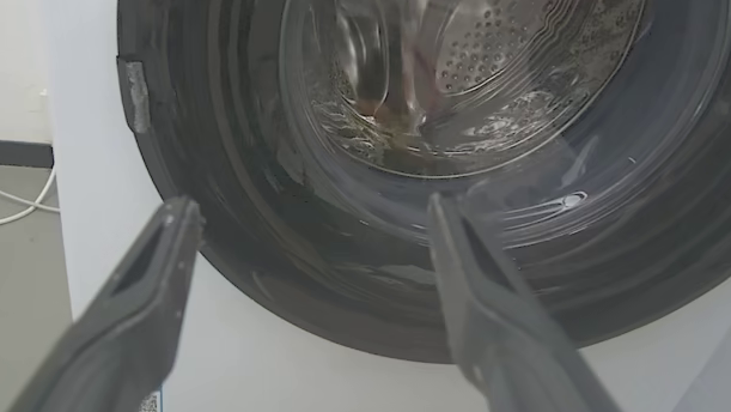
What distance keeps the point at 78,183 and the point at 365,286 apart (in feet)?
0.78

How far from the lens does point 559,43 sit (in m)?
0.46

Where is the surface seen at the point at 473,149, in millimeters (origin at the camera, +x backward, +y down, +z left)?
(-515, -50, -93)

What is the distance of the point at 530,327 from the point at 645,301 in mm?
468

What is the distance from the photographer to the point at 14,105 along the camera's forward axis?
1041mm

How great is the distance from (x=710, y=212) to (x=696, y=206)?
11 mm

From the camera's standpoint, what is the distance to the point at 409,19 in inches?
17.36

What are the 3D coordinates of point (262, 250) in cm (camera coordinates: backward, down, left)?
(-44.4, 3.4, 7.8)

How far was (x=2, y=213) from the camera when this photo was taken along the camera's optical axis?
0.97 meters

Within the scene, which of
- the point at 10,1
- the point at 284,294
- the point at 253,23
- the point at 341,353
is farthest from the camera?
the point at 10,1

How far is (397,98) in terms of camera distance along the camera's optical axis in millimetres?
479

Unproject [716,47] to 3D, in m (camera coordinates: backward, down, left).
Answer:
(-0.413, -0.111, -0.244)

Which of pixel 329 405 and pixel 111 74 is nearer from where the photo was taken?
pixel 111 74

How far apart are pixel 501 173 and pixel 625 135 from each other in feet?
0.33

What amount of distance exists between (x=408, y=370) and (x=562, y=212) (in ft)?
0.72

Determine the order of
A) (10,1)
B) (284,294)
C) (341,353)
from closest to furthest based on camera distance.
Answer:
(284,294) < (341,353) < (10,1)

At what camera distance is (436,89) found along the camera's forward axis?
482 mm

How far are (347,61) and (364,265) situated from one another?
16.2cm

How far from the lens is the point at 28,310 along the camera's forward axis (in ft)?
2.65

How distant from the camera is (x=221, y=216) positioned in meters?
0.42

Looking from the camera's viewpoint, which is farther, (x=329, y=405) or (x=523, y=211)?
(x=329, y=405)

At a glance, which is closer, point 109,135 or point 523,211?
point 109,135

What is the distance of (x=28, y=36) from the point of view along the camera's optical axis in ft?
3.14
